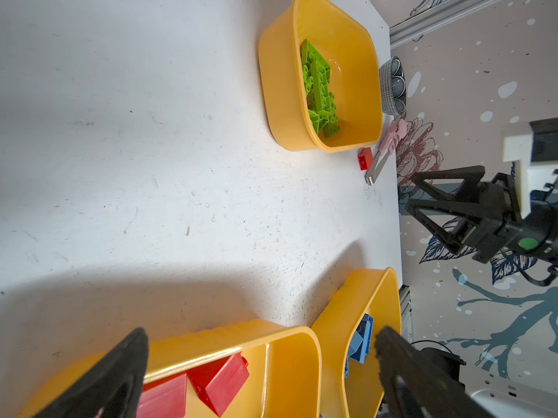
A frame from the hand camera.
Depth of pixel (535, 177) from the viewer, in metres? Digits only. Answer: 0.258
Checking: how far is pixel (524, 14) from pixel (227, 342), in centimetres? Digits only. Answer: 86.9
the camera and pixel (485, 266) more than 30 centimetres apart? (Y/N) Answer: Y
